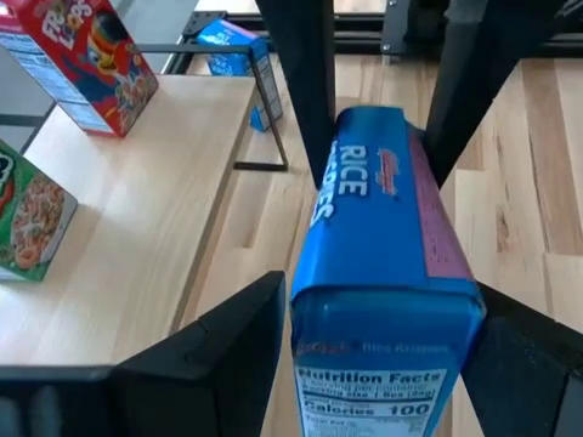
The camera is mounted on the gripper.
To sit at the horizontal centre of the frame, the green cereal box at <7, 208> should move right.
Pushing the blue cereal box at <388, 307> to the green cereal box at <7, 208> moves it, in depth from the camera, farther
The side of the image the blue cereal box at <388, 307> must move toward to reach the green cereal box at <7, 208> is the left.
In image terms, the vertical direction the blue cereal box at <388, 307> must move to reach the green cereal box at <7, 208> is up.
